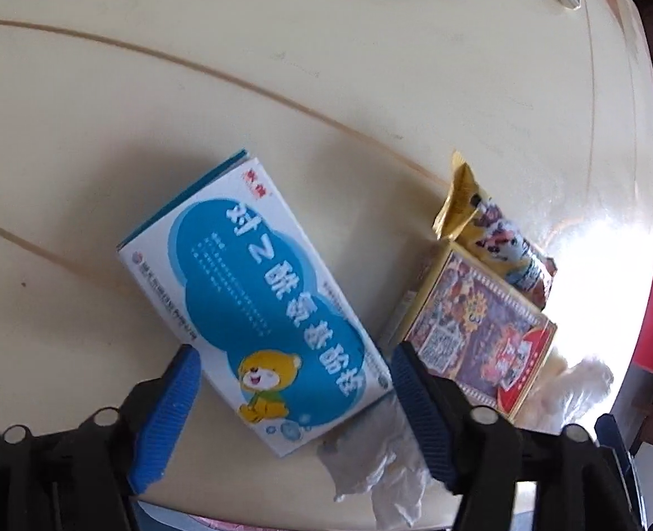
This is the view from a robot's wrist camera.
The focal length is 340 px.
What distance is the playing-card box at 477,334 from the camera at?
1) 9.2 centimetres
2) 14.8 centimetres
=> 2) 14.8 centimetres
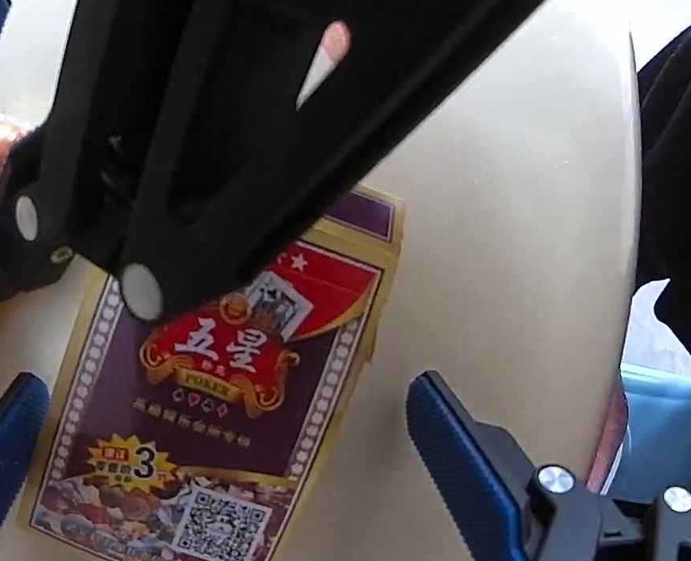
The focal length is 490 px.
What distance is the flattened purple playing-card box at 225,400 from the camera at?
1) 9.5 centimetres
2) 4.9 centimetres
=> 1) 9.5 centimetres
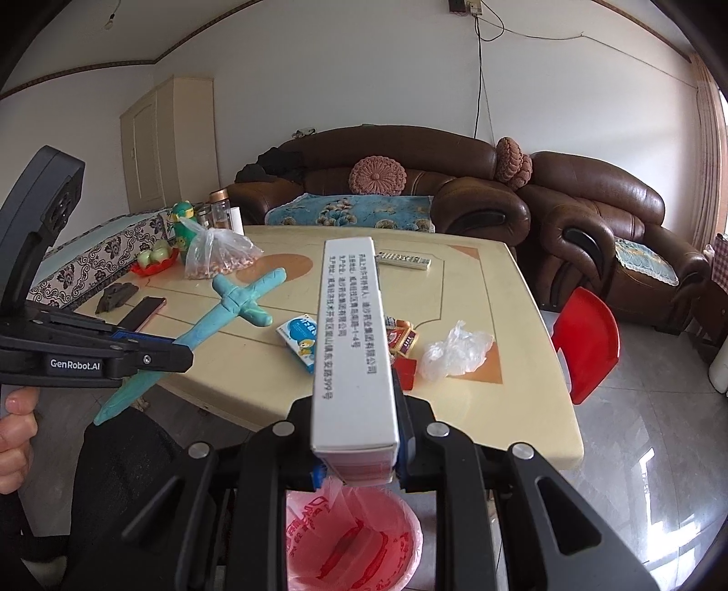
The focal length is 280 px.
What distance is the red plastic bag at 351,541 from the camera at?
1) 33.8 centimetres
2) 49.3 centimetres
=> 2) 49.3 centimetres
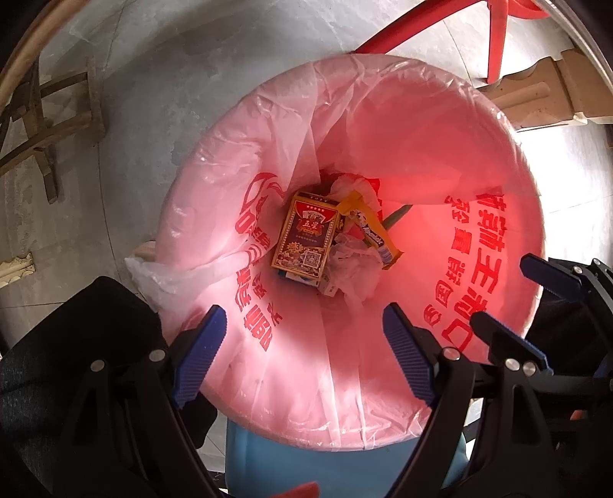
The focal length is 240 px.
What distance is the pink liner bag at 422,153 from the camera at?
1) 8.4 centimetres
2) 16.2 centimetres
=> 2) 16.2 centimetres
